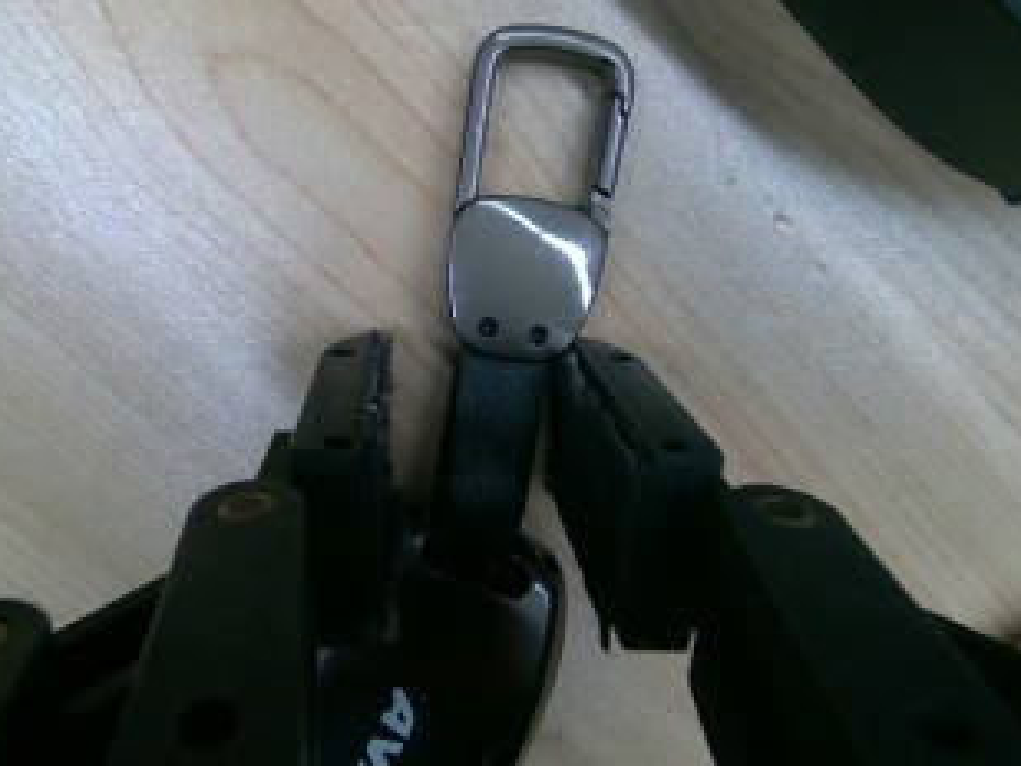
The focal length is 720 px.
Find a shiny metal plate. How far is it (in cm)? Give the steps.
Location: (523, 278)
Edge pixels: (527, 199), (527, 358)
Apparent size = 358 - 199 = 159 px
Physical size: about 1.9 cm
Depth = focal length * physical size / apparent size = 720 * 1.9 / 159 = 8.6 cm
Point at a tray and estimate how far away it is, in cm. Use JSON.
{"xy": [936, 74], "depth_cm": 8.3}
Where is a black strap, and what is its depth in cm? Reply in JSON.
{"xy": [487, 453], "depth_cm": 8.8}
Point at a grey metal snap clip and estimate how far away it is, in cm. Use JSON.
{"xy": [543, 113], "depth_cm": 9.8}
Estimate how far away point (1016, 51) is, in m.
0.071
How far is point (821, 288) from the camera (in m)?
0.104
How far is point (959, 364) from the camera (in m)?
0.107
